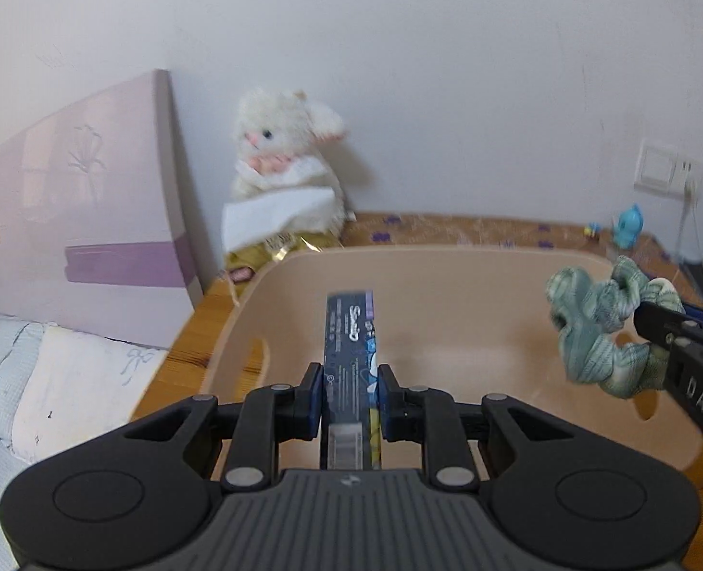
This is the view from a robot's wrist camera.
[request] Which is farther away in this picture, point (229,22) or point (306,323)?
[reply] point (229,22)
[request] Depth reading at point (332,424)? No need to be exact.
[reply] 12 centimeters
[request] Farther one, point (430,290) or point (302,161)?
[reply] point (302,161)
